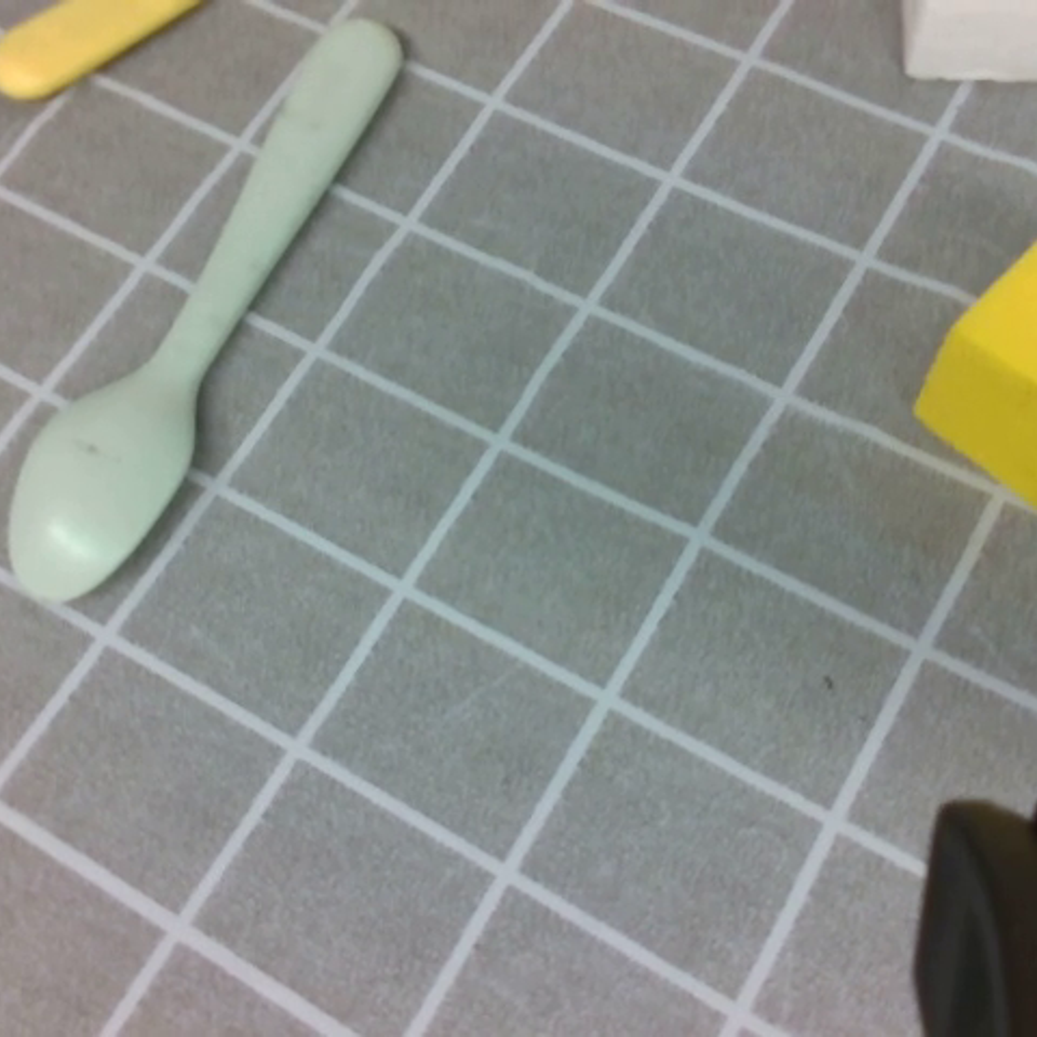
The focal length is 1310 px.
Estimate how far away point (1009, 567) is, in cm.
26.5
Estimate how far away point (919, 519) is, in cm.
27.0
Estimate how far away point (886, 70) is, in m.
0.317
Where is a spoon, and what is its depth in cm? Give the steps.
Location: (182, 346)
Endpoints: (22, 586), (401, 47)
Apparent span = sqrt((401 - 22)^2 + (586 - 47)^2) = 659 px
Physical span: about 15.6 cm
Distance = focal length * physical span / apparent span = 1310 * 15.6 / 659 = 31.0 cm
